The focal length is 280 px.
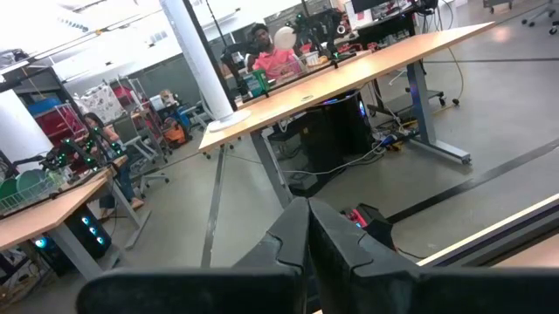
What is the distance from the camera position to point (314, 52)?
2.397m

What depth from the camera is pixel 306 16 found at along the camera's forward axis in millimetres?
2690

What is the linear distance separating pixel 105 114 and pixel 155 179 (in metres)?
1.643

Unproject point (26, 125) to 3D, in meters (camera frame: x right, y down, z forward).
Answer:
(-2.833, -0.385, 3.106)

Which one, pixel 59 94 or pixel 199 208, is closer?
pixel 199 208

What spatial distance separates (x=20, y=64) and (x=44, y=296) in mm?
2863

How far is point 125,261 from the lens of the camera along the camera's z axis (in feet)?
7.967

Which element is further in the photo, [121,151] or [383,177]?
[121,151]

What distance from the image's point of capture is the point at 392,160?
7.162 ft

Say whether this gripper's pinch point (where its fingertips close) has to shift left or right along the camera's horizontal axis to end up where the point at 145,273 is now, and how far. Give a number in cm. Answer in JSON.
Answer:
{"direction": "left", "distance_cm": 2.7}

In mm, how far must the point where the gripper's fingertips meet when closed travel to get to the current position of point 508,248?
283

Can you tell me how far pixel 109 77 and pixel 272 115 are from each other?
388.8 centimetres

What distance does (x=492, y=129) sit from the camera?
2.062m

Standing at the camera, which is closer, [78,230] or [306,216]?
[306,216]

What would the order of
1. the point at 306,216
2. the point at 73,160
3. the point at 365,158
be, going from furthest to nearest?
the point at 73,160, the point at 365,158, the point at 306,216

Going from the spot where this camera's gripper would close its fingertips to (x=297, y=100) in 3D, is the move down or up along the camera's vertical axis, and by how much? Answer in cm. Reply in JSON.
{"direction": "up", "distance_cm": 36.8}

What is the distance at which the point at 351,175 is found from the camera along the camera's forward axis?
2.232 meters

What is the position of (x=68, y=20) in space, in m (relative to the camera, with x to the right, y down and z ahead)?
(-2.810, -1.836, 3.684)

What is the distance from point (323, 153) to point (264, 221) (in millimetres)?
697

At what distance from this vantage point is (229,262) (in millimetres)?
1854

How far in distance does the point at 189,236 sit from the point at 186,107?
309.4 centimetres

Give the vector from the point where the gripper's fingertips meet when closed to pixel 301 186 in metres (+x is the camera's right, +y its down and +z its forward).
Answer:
(0.142, 0.185, 2.083)

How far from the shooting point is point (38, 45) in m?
3.546

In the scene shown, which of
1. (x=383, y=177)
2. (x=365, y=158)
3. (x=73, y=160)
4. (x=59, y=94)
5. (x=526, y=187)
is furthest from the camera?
(x=59, y=94)

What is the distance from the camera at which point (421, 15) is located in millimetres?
2505

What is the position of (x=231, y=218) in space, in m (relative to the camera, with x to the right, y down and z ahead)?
(-0.428, 0.493, 2.377)

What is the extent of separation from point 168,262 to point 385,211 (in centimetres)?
162.7
